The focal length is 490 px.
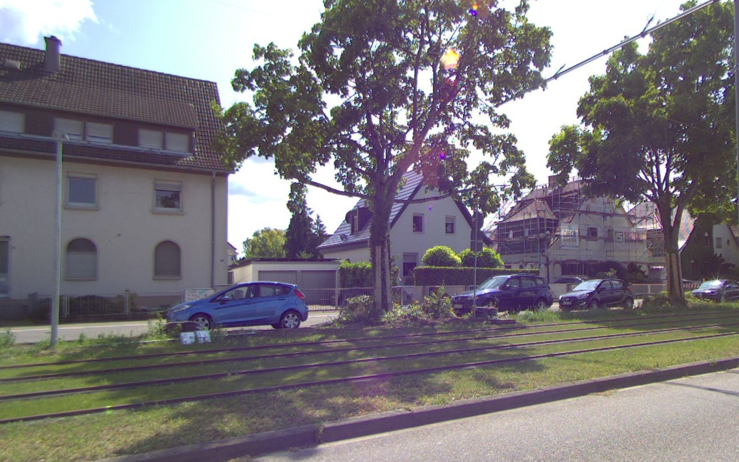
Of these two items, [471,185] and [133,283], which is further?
[133,283]

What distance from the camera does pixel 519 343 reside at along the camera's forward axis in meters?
10.4

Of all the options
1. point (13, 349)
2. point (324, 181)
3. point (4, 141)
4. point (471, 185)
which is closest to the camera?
point (13, 349)

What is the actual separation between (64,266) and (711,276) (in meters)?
52.4

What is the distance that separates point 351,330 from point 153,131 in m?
16.9

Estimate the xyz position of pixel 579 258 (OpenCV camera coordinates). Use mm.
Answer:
(17043, 2110, 38538)

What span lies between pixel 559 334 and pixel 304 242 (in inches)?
2416

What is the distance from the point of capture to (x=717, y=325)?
513 inches

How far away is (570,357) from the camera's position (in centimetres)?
826

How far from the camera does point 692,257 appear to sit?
47.2 m

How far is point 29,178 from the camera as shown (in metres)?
22.1

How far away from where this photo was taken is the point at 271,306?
1464 cm

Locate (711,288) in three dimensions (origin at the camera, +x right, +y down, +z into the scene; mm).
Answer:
(18789, 3000, 25258)

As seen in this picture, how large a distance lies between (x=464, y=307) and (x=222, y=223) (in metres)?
13.8

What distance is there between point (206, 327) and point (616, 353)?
370 inches

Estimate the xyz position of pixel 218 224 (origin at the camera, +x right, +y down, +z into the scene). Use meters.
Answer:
(-7.38, -0.26, 25.24)

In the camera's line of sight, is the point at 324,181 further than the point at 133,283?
No

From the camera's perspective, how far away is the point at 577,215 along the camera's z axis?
40138mm

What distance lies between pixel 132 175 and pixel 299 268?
9.85 metres

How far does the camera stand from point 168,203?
94.2ft

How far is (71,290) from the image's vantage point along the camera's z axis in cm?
1941

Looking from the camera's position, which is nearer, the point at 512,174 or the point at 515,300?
the point at 515,300

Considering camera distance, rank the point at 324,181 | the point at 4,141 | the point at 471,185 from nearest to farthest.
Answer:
the point at 324,181 < the point at 471,185 < the point at 4,141
